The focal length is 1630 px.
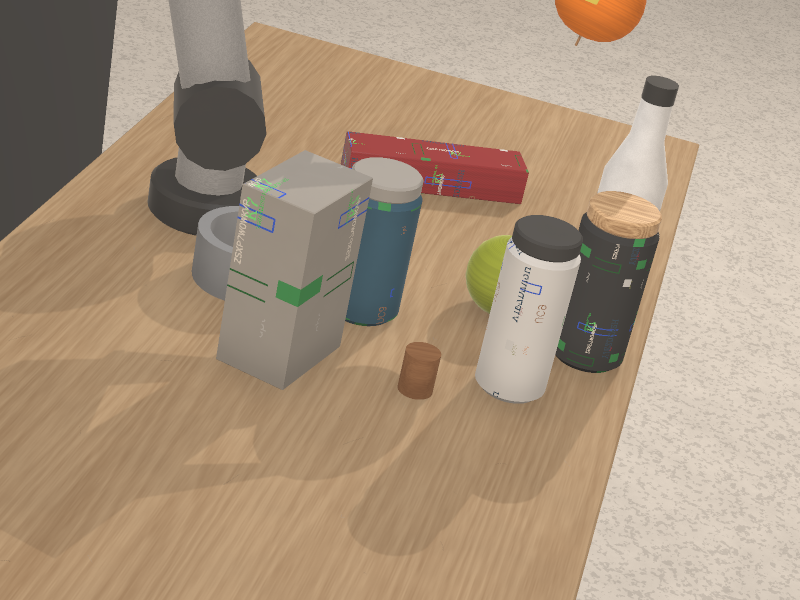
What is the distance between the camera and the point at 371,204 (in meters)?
1.38

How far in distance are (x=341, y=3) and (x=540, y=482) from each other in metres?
2.90

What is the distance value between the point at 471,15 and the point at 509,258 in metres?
2.90

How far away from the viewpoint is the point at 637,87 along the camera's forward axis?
390.4 cm

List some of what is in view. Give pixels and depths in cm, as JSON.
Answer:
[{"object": "jar", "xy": [609, 280], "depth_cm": 139.2}]

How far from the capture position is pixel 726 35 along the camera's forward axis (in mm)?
4376

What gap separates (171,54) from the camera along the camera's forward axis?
354.5cm

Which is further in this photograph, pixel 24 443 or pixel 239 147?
pixel 239 147

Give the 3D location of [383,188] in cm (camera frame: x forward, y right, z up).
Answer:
(137.3, -1.4, 9.4)

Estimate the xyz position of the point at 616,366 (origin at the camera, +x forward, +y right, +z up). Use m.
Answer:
(1.447, 0.192, -0.059)

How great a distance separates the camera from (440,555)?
117.9 cm

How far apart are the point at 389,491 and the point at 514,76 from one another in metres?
2.68

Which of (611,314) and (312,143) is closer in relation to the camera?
(611,314)

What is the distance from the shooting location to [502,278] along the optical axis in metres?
1.33

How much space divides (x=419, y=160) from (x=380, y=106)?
22.1 centimetres

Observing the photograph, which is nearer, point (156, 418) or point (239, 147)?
point (156, 418)

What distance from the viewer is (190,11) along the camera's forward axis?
1438 millimetres

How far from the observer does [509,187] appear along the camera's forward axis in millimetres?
1708
